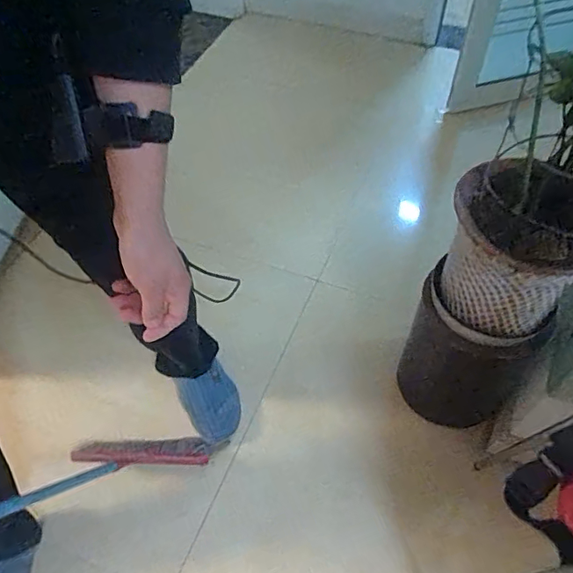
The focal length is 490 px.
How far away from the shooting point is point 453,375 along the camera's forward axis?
1026mm

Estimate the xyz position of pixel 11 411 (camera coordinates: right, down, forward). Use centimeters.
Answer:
(-58.2, 27.3, 104.8)

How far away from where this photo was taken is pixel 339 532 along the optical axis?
0.933 meters

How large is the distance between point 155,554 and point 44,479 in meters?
0.281

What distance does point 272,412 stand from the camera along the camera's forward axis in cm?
108.2

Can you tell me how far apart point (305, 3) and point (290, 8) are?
5.4cm

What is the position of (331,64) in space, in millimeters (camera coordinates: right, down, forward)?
(168, -780, 1833)

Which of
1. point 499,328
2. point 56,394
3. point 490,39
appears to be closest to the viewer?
point 499,328

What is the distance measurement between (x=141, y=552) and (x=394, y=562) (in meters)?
0.489

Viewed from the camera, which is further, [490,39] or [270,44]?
[270,44]

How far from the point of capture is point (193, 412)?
104.7cm

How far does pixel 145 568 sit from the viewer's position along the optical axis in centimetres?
90.1

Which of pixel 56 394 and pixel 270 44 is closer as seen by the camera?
pixel 56 394

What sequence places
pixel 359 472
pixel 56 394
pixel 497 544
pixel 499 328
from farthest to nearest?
pixel 56 394, pixel 359 472, pixel 497 544, pixel 499 328

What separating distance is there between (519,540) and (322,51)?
1.659m

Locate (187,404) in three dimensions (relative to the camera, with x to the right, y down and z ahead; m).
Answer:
(-0.213, 0.263, 1.055)

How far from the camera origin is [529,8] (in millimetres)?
1283

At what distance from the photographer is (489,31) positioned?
1.442 metres

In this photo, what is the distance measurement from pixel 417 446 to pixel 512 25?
114.5cm

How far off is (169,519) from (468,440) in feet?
2.075

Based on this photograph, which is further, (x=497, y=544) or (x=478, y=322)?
(x=497, y=544)

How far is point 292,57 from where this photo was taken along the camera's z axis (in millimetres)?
1832

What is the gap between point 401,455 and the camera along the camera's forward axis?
1.013 m
